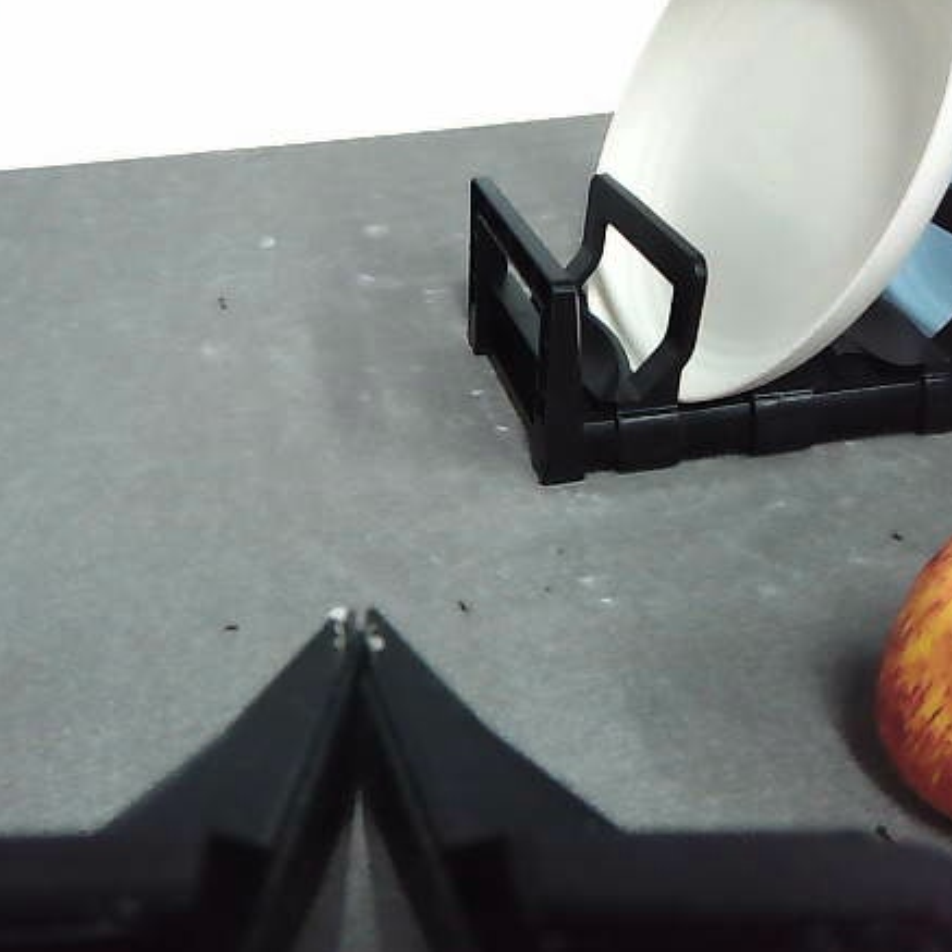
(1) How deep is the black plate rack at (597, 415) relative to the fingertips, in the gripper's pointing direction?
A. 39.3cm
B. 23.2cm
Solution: B.
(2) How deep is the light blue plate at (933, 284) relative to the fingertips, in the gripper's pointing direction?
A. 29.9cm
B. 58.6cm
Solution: A.
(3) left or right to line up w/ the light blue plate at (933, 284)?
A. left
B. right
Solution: B.
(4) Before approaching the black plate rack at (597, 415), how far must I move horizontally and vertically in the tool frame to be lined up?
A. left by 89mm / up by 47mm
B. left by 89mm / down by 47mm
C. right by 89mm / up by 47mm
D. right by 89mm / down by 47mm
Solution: D.
